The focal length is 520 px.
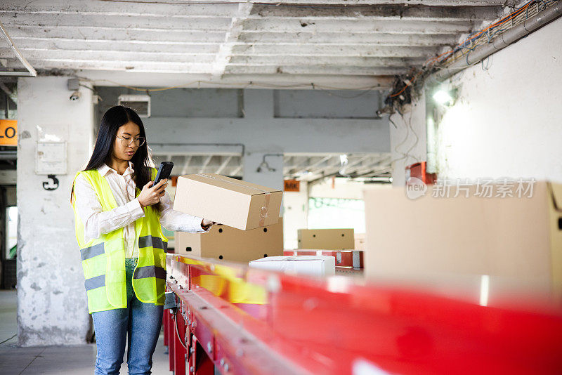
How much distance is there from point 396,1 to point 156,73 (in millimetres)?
2940

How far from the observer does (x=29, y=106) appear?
555 centimetres

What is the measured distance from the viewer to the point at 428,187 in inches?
40.2

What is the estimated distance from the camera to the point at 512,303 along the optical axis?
70cm

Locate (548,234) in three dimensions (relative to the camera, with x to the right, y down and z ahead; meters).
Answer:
(0.48, 0.08, 0.93)

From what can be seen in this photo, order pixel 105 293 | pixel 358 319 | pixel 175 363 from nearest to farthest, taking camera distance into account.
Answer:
pixel 358 319
pixel 105 293
pixel 175 363

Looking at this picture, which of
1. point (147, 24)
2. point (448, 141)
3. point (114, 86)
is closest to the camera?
point (147, 24)

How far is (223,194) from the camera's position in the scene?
6.34ft

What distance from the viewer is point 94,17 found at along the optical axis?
423 cm

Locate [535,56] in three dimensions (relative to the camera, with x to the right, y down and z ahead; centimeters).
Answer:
(189, -97, 383)

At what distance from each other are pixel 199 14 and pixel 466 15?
217 centimetres

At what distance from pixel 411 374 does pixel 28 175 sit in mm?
5450

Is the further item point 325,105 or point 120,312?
point 325,105

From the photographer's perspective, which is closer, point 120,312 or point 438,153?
point 120,312

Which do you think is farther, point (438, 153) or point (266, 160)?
point (266, 160)

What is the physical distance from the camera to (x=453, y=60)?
4805 mm

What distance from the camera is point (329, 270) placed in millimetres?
2043

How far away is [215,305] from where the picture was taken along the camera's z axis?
6.85ft

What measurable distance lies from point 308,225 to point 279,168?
11105 millimetres

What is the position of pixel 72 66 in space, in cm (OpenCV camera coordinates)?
(-216, -126, 536)

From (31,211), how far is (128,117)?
12.7 feet

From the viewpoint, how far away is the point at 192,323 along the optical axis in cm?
214

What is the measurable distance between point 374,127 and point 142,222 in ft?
17.6
